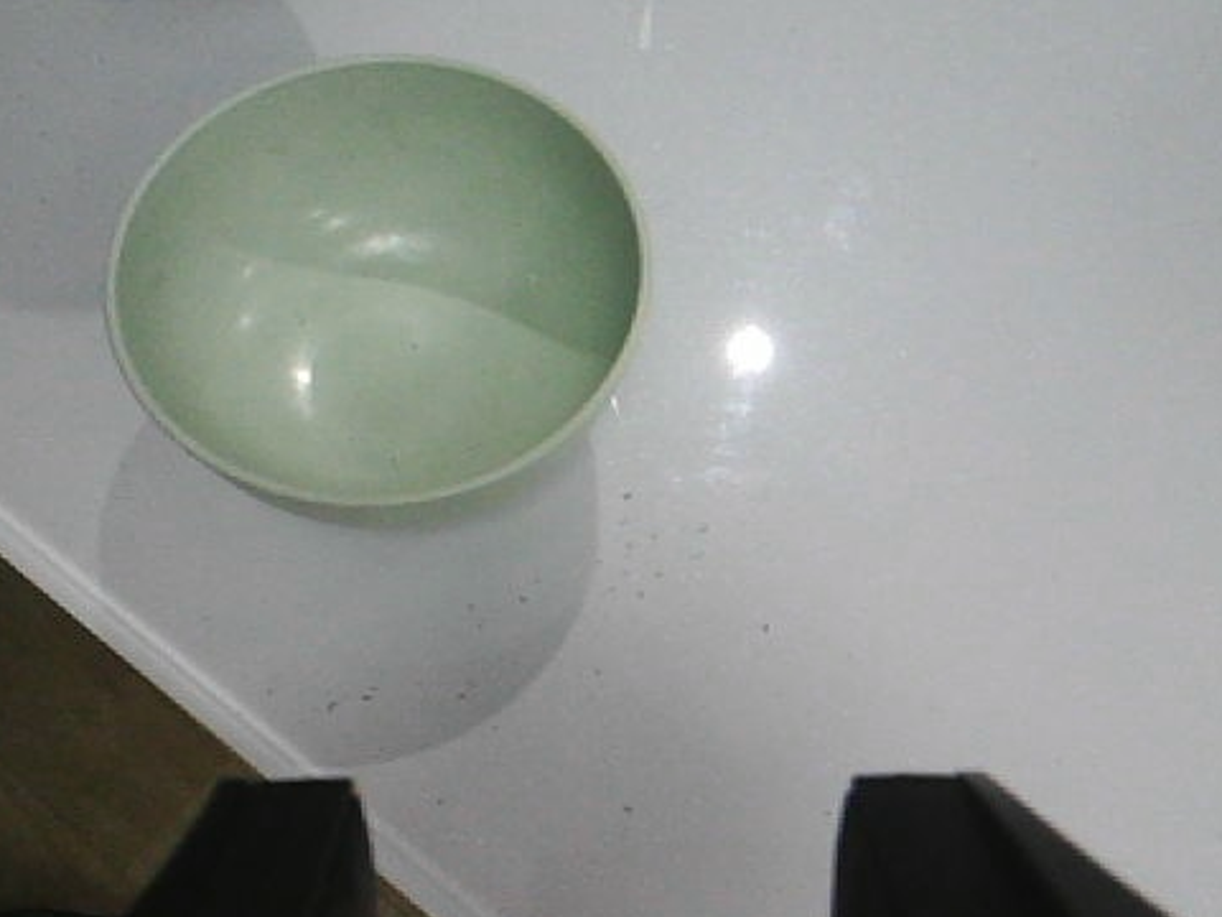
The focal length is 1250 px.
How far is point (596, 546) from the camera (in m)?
0.351
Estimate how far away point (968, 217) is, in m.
0.402
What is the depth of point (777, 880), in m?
0.316
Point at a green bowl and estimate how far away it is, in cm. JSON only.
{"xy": [375, 271], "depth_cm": 36.5}
